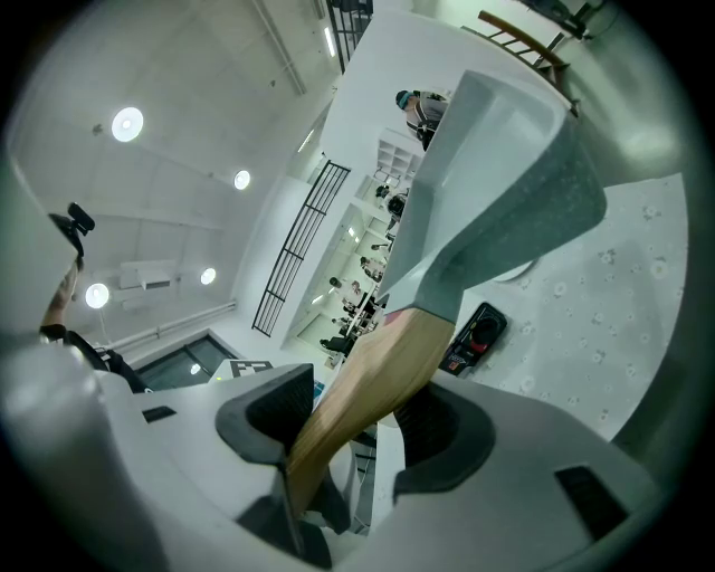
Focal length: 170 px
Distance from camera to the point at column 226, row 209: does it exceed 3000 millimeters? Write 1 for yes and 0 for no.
1
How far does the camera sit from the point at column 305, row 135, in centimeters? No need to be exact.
473
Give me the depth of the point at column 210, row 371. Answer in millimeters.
3518
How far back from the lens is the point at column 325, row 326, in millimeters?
8448
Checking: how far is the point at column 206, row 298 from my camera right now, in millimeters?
4660
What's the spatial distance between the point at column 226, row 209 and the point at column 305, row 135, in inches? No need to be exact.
147
